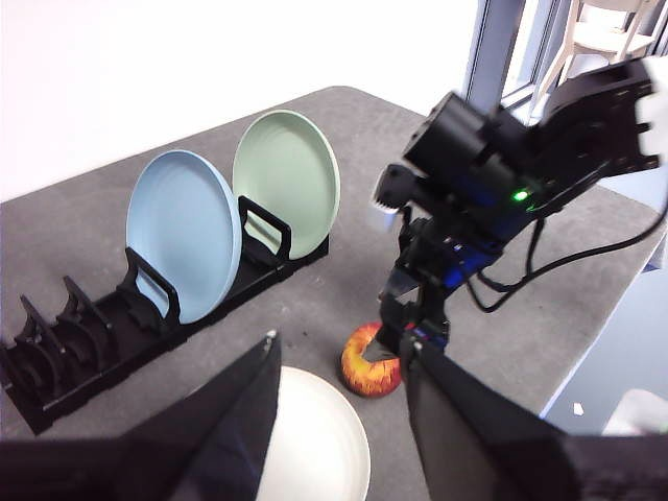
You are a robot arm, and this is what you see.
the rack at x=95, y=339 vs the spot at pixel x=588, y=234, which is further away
The spot at pixel x=588, y=234

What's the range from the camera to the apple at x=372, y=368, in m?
Roughly 0.479 m

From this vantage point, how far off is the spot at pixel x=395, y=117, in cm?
Roughly 104.0 cm

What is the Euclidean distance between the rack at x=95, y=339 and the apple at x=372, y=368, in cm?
Roughly 30.6 cm

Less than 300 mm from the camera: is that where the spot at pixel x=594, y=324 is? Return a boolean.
False

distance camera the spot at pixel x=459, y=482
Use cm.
Roughly 8.9 cm

